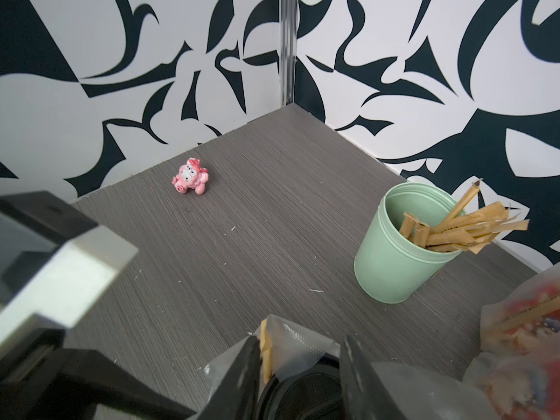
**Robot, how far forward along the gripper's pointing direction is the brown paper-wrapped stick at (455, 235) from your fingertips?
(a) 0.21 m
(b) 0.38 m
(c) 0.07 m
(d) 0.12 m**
(d) 0.12 m

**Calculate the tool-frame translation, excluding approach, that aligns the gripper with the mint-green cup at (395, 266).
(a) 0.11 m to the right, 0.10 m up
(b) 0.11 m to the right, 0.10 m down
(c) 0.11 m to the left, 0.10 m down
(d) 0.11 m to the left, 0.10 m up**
(b) 0.11 m to the right, 0.10 m down

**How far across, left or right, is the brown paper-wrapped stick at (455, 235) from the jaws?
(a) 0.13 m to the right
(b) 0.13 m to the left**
(a) 0.13 m to the right

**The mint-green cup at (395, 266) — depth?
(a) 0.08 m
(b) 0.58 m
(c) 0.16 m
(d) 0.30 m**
(d) 0.30 m

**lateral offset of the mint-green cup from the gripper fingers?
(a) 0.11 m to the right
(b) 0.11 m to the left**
(a) 0.11 m to the right

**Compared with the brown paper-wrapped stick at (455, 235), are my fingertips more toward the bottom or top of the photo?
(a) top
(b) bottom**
(b) bottom

